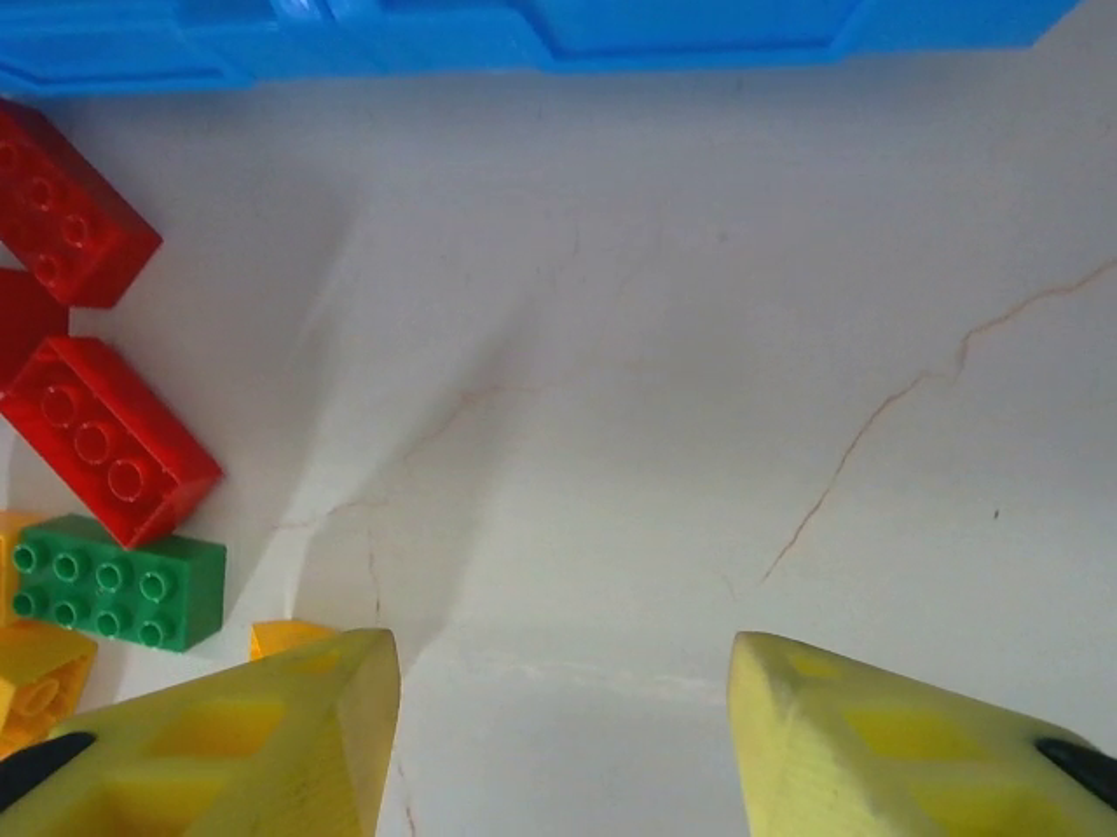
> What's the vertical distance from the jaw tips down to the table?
around 11.2 cm
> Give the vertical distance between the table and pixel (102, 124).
around 0.0 cm
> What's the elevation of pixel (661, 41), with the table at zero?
around 3.5 cm
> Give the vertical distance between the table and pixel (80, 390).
around 2.1 cm
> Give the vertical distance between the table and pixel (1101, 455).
around 0.0 cm
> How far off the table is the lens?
around 20.1 cm
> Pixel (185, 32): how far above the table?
around 5.5 cm
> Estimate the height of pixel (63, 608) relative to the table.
around 2.1 cm
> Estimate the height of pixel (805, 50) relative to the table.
around 3.0 cm
